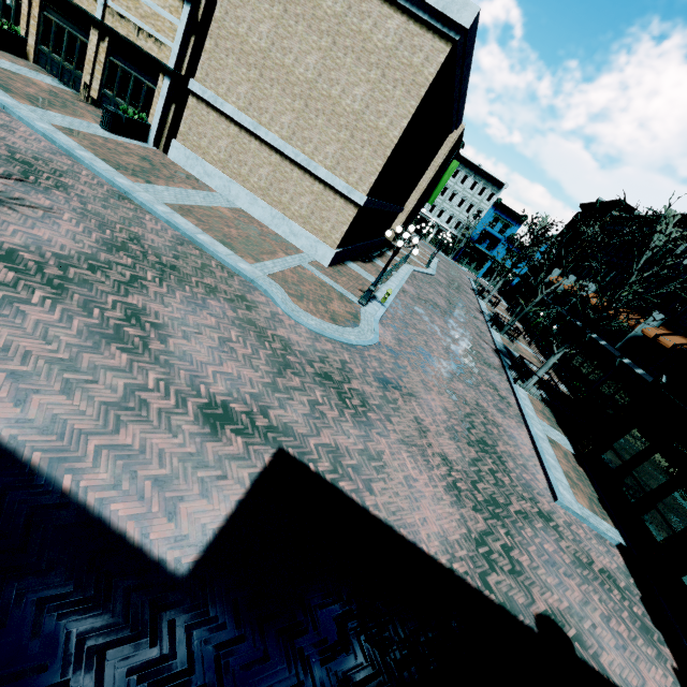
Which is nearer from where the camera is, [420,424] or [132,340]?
[132,340]

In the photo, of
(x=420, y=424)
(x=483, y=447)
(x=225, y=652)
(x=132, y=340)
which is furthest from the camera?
(x=483, y=447)

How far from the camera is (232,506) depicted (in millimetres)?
4902

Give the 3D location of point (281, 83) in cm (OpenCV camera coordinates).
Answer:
(-255, -1075, 1419)

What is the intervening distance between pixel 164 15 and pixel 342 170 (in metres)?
9.93

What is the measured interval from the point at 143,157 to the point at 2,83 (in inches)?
191

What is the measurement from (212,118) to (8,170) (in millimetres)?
9267

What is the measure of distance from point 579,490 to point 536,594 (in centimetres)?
620

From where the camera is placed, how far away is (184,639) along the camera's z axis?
3.54 m

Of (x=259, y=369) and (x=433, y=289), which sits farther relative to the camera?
(x=433, y=289)

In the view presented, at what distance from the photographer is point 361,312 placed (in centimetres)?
1368

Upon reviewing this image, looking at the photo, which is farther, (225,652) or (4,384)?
(4,384)

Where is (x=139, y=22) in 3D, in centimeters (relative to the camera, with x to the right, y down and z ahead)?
(-885, -1391, 1487)

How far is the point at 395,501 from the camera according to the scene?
6684 mm

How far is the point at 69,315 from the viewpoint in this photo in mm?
6047

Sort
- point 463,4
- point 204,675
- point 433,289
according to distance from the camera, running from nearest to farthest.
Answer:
point 204,675
point 463,4
point 433,289

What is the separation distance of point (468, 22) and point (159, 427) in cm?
1561

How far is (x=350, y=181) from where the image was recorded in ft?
48.2

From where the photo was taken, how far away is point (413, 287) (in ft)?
78.2

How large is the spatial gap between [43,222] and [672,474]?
18.2 metres

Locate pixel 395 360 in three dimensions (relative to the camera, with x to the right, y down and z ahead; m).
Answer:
(1.84, 0.59, 12.13)

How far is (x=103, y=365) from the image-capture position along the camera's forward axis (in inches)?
221

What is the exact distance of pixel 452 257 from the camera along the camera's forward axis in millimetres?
58875
